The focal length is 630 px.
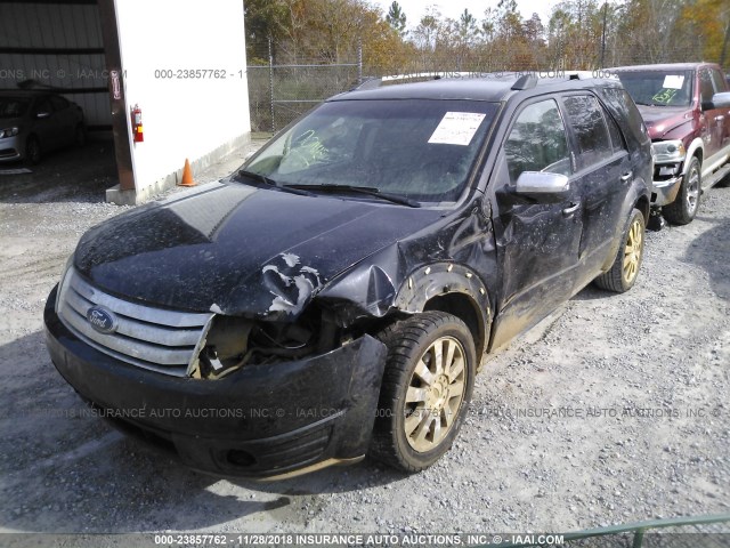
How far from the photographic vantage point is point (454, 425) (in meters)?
3.34

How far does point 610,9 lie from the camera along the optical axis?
2873 centimetres

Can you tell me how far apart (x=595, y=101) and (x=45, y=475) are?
442 cm

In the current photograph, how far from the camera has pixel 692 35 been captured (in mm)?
26844

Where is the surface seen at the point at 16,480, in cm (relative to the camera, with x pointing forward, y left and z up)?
(316, 174, -103)

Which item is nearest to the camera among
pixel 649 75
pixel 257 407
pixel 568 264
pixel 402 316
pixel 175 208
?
pixel 257 407

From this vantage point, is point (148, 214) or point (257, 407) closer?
point (257, 407)

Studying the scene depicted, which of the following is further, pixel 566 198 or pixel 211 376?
pixel 566 198

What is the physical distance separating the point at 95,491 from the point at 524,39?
28557 mm

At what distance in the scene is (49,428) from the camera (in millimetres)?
3604

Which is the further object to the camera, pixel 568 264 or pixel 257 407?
pixel 568 264

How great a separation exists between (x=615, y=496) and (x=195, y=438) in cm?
200

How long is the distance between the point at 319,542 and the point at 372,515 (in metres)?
0.28

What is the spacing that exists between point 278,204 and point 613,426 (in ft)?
7.51

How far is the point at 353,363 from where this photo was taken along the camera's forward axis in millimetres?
2621

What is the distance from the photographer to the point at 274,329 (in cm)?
269

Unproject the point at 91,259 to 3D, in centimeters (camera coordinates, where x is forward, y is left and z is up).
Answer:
(311, 134, 7)

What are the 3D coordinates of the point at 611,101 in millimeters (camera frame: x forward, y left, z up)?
(5062, -1981, 1386)

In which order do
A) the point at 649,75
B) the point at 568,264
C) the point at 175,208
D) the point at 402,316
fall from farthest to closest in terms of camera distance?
the point at 649,75 → the point at 568,264 → the point at 175,208 → the point at 402,316

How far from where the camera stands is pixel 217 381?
2.50 metres

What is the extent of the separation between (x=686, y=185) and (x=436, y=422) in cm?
591

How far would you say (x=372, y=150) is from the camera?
12.4ft

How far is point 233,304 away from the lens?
2.55 meters
